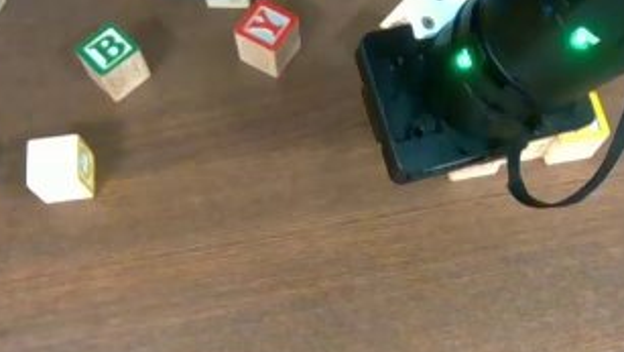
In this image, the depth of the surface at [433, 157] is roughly 11.4 in.
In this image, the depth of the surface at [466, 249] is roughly 15.2 in.
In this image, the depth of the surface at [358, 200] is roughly 15.8 in.
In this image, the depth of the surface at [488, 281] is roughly 14.9 in.
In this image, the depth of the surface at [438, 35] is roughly 11.6 in.
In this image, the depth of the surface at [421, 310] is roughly 14.7 in.
